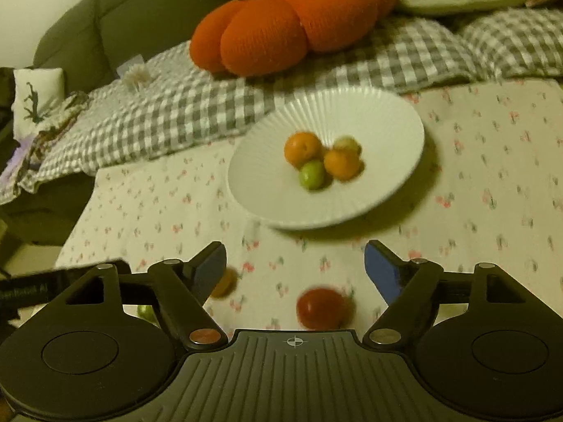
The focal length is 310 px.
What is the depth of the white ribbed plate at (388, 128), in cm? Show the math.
Real span ≈ 20.5 cm
Edge pixels: (235, 200), (417, 115)
Apparent span = √((417 - 235)² + (200 - 115)²) = 201 px
Distance from the camera = focal length × real span / apparent span = 310 × 20.5 / 201 = 31.6 cm
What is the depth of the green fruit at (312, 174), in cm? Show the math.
Real span ≈ 3.0 cm
Edge pixels: (312, 161), (312, 190)
Apparent span = 190 - 161 = 29 px
Distance from the camera = focal length × real span / apparent span = 310 × 3.0 / 29 = 32.1 cm
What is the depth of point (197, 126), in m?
0.463
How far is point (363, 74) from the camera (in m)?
0.401
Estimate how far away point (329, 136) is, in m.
0.370
